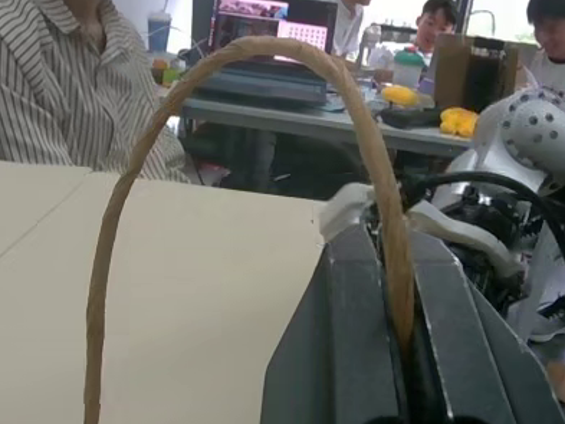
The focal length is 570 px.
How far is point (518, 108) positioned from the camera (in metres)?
0.386

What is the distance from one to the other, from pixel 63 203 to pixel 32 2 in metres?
0.383

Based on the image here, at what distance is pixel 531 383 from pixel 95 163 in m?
0.988

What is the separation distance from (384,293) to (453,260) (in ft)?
0.043

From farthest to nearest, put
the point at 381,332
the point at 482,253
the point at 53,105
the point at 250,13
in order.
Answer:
the point at 250,13 > the point at 53,105 > the point at 482,253 > the point at 381,332

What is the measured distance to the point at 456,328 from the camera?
0.212 feet

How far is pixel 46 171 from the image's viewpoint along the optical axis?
2.652ft

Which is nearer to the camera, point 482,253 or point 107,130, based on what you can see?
point 482,253

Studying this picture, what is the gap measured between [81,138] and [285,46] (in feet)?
3.052

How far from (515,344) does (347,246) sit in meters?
0.025

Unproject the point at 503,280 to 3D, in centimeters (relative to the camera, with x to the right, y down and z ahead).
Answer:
(11.9, 3.7, 30.2)

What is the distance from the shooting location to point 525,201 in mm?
340

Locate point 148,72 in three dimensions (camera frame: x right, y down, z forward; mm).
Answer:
(-251, -263, 1077)

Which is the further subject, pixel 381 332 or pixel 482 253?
pixel 482 253

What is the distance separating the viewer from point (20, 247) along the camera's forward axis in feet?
1.815

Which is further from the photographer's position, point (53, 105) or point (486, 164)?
point (53, 105)

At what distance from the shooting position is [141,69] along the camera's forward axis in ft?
3.451

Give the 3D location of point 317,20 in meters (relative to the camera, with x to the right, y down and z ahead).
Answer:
(0.080, -0.451, 1.330)

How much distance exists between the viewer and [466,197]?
341 mm

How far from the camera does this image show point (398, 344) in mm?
65

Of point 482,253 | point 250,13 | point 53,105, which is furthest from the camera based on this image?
point 250,13

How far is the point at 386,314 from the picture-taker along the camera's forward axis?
0.066 m

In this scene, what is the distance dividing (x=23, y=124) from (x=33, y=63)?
0.092 metres
